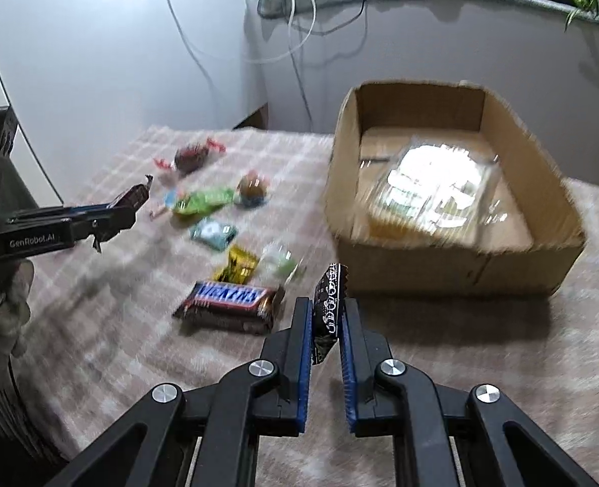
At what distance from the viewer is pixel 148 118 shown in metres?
0.517

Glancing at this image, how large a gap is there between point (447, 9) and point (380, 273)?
23.79 inches

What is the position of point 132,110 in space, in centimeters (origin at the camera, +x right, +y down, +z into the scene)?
(-31.4, -24.0, 47.6)

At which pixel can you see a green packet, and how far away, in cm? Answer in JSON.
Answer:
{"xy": [199, 202], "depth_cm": 29.3}

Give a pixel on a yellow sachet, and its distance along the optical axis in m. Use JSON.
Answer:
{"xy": [236, 263], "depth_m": 0.234}

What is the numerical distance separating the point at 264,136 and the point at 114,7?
1.275 ft

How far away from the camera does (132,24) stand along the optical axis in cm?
39.8

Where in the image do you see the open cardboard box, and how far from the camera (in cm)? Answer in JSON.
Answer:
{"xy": [446, 257], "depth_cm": 14.7}

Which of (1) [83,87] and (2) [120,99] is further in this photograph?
(2) [120,99]

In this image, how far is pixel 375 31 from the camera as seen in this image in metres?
0.549

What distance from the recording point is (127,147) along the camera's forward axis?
1.531 ft

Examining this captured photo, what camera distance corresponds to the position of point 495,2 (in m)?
0.372

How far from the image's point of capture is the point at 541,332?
153 mm

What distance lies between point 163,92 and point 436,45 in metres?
0.571

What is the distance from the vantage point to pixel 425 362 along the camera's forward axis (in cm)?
16.5

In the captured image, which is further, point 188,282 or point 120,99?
point 120,99

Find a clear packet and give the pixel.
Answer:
(430, 187)

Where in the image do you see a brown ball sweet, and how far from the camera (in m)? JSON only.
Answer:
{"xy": [252, 186], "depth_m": 0.291}

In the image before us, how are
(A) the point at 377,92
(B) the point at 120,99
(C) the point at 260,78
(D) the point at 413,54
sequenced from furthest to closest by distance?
1. (C) the point at 260,78
2. (D) the point at 413,54
3. (B) the point at 120,99
4. (A) the point at 377,92

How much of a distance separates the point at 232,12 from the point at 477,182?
71.2 centimetres

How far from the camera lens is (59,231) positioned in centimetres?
16.5

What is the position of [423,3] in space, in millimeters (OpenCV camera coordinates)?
(243, -486, 452)

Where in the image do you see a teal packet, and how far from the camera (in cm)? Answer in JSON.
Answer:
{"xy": [214, 232], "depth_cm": 27.2}
